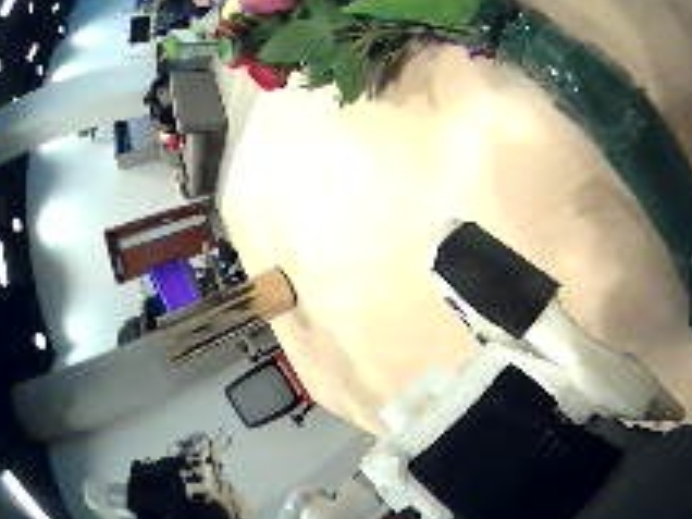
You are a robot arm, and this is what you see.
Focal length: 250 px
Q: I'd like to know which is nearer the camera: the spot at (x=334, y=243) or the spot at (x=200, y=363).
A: The spot at (x=334, y=243).
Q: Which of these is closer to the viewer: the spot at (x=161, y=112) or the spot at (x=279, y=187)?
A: The spot at (x=279, y=187).
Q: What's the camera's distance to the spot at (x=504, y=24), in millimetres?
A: About 72 millimetres.
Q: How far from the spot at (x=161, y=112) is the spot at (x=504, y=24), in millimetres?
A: About 3492 millimetres.
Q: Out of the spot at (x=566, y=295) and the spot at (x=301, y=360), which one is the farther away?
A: The spot at (x=301, y=360).
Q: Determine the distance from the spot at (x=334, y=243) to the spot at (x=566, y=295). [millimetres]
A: About 279 millimetres.
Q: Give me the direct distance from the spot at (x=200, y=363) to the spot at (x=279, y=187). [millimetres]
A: About 2560 millimetres.
